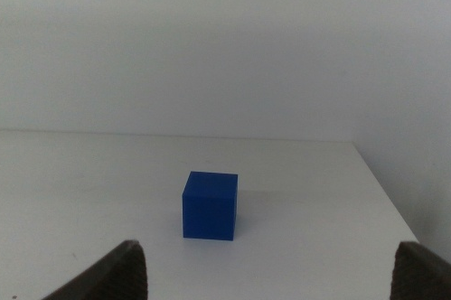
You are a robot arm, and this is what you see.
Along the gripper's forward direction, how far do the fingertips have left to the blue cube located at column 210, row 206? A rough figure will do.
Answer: About 10 inches.
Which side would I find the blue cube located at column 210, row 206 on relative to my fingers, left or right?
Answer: Left.
